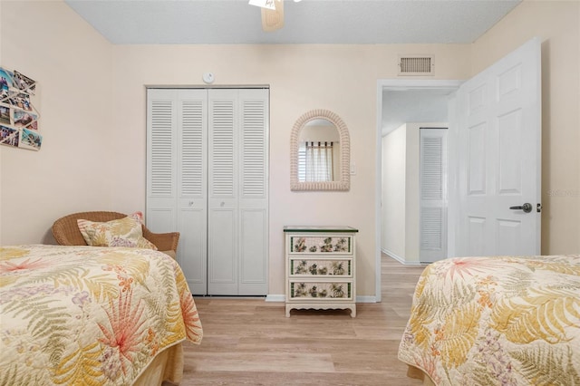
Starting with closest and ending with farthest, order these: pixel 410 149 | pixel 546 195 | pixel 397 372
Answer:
1. pixel 397 372
2. pixel 546 195
3. pixel 410 149

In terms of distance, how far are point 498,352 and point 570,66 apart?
81.8 inches

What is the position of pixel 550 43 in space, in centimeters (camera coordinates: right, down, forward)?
(187, -108, 194)

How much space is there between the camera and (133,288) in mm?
1124

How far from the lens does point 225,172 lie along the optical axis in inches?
114

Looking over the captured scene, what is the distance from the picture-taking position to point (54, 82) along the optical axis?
2.19 m

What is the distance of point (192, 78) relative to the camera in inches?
113

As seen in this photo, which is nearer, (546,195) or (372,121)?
(546,195)

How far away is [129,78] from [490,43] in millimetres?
3640

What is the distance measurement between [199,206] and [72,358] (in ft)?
7.07

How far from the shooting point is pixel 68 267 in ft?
3.48

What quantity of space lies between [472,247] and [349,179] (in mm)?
1293

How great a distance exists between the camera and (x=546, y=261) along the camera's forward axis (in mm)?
1121

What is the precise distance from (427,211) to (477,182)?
8.32 ft

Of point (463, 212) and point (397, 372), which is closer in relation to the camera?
point (397, 372)

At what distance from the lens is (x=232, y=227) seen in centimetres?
289

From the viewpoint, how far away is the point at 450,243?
2.98 meters

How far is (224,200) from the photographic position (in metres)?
2.90

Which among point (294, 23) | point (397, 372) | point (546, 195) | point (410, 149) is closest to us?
point (397, 372)

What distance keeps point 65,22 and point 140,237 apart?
1930 mm

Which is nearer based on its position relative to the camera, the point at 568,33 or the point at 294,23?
the point at 568,33

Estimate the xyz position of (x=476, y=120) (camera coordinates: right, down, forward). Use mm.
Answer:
(1713, -663, 2490)

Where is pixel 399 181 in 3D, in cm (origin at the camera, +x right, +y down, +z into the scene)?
(203, -21, 504)
